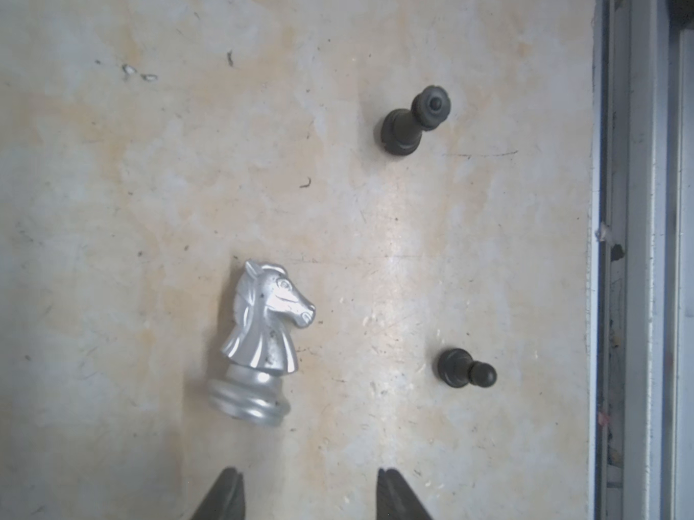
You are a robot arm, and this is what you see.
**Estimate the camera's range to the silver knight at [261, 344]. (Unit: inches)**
4.3 inches

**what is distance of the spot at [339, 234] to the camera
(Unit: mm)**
139 millimeters

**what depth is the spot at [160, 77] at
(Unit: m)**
0.119 meters

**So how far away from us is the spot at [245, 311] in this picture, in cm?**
11.2 centimeters

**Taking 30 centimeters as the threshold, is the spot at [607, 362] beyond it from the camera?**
no

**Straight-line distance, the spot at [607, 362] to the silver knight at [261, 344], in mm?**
183 millimeters

